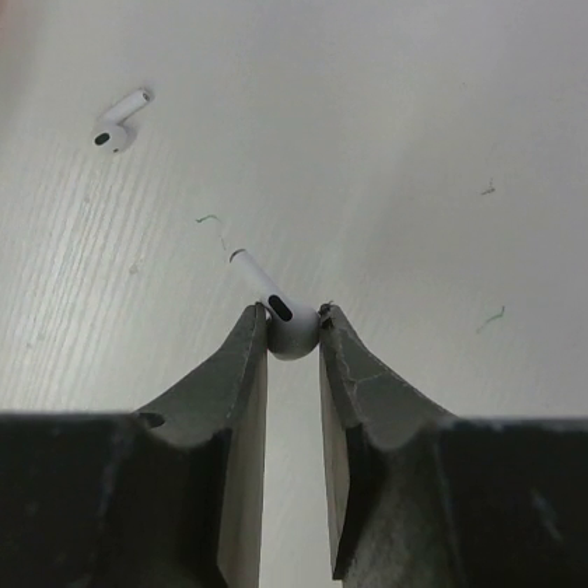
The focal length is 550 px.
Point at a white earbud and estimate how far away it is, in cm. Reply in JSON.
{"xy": [114, 139], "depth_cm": 22.0}
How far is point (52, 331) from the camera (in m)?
0.239
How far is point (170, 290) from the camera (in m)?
0.239
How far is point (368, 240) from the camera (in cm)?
24.1
